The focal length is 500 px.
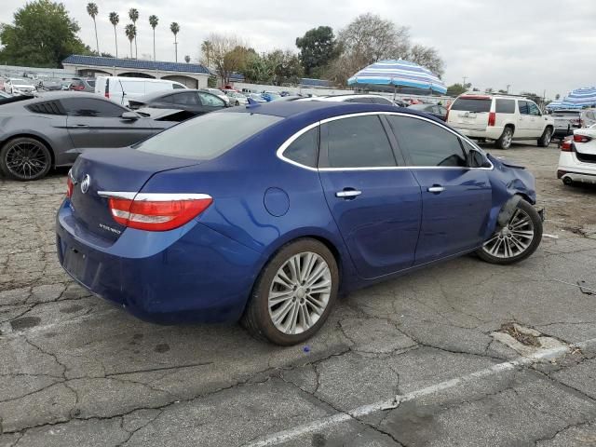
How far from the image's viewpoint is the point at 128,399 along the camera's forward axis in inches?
105

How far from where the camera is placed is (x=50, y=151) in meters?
8.01

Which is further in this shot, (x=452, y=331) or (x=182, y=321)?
(x=452, y=331)

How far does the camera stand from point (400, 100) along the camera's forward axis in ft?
119

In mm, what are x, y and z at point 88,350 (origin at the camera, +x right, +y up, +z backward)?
(-1313, -798, -3152)

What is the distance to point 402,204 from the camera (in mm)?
3670

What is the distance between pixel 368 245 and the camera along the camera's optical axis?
138 inches

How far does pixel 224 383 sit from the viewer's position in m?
2.88

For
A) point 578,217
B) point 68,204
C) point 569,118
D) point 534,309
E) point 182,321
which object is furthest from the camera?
point 569,118

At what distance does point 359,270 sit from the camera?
3531 millimetres

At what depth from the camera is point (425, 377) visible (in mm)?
2998

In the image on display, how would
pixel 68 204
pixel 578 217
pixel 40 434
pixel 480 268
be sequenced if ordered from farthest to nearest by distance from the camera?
1. pixel 578 217
2. pixel 480 268
3. pixel 68 204
4. pixel 40 434

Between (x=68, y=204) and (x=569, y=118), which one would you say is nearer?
(x=68, y=204)

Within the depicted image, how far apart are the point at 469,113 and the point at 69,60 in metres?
58.7

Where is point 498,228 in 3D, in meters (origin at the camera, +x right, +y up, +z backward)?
(1.92, -0.05, -4.81)

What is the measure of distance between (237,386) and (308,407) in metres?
0.44

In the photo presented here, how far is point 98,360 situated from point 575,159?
28.9 ft

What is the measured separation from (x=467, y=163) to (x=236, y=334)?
2.48m

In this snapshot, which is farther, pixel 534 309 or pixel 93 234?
pixel 534 309

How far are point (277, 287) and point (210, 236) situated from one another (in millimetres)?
616

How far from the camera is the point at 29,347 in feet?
10.4

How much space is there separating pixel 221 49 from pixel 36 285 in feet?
251

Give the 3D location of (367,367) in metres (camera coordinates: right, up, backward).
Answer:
(0.43, -0.89, -3.09)
